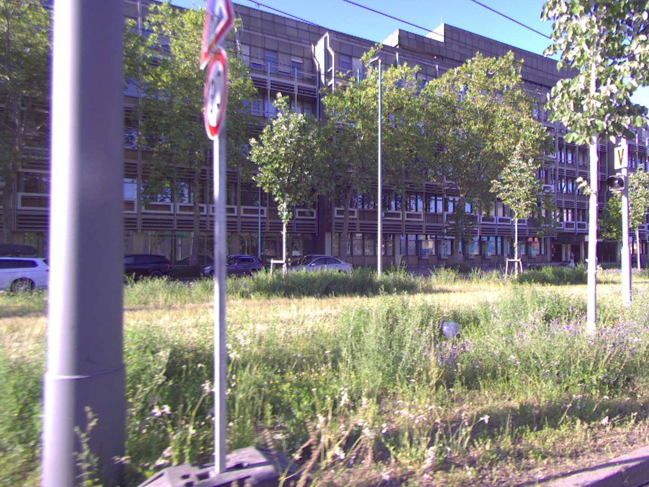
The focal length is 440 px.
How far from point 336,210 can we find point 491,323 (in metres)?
34.7

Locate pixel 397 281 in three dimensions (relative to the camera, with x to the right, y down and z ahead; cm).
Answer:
(240, 118, 1416)

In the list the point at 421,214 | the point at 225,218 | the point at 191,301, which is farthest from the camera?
the point at 421,214

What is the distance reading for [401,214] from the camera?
41959 mm

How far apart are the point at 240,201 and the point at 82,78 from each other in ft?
142

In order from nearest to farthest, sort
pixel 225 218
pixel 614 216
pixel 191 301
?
pixel 191 301, pixel 225 218, pixel 614 216

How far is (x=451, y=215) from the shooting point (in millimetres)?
37593

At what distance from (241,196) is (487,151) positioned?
24.7m

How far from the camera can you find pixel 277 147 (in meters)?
14.6

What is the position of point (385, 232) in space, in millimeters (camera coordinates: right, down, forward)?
(6256, -1129, 44462)

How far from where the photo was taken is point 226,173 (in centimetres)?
3252

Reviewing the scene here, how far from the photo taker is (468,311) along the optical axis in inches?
263

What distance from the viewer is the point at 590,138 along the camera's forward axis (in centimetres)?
485

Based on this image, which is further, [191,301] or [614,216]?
[614,216]

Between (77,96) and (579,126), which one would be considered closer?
(77,96)

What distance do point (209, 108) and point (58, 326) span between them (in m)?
6.97

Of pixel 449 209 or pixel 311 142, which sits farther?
pixel 449 209

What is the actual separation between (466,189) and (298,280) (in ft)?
83.6

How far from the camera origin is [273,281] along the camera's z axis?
13.1m

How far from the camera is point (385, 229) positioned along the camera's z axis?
41.1 m

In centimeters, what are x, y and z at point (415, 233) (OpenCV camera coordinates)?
(930, -103, 4406)

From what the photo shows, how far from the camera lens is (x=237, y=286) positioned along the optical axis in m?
13.1

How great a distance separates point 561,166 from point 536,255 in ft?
43.0
